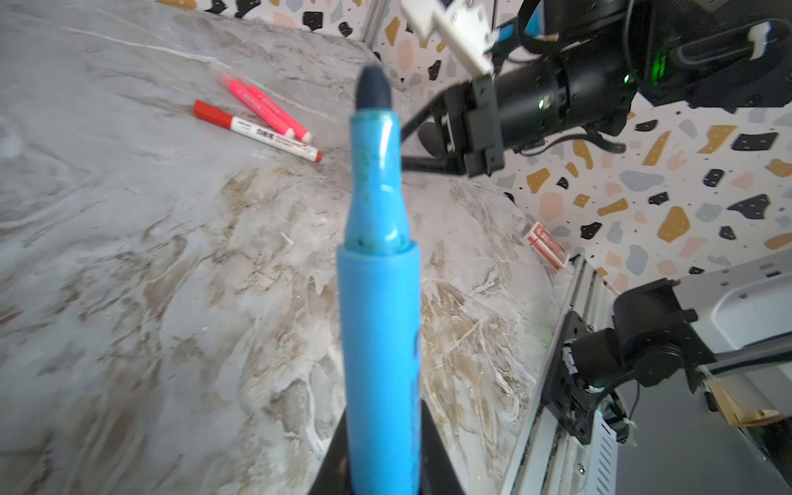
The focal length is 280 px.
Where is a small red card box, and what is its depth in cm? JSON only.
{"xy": [543, 241], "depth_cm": 53.7}
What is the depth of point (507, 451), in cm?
28.4
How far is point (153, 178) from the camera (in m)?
0.257
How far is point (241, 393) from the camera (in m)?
0.204
